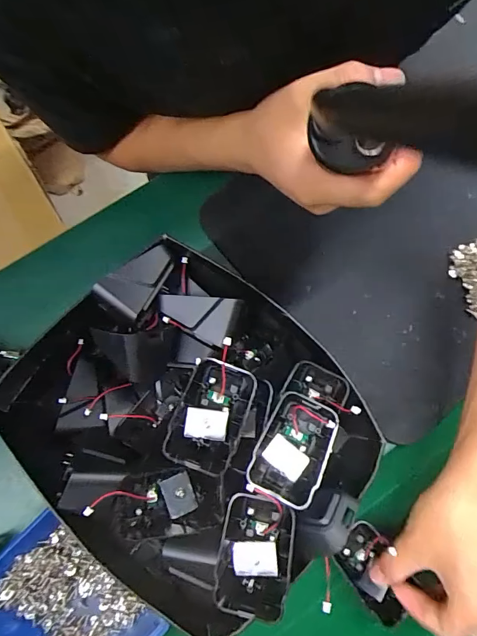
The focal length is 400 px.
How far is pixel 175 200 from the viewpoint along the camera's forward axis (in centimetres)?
43.3

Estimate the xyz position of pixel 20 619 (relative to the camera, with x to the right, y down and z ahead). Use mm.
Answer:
(-169, 234, 308)

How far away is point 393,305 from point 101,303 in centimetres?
26.6

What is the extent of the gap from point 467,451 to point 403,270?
181mm

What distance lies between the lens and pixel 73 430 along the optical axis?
32.1 cm

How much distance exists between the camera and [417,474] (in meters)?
0.354

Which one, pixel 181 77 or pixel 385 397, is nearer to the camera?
pixel 181 77

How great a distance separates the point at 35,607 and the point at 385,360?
1.176 feet

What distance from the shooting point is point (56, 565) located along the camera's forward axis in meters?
0.314

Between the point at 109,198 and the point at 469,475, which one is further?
the point at 109,198

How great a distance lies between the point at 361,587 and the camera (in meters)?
0.328

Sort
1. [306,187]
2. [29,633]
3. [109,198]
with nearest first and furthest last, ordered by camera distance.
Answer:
[306,187], [29,633], [109,198]

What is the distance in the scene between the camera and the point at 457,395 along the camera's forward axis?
370mm

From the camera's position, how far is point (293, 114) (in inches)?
9.79

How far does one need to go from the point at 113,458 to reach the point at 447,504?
0.772 ft

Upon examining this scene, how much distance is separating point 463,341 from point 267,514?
25.0 centimetres

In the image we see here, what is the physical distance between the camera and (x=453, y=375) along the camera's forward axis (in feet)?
1.228

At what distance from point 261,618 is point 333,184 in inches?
10.39

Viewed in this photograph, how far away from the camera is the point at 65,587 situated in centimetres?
32.0

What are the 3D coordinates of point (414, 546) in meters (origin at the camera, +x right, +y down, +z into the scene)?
(0.127, 0.165, 0.293)

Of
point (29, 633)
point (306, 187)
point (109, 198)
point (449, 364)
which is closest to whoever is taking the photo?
point (306, 187)

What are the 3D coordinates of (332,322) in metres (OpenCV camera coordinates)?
(0.088, 0.004, 0.382)

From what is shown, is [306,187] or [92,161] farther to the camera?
[92,161]
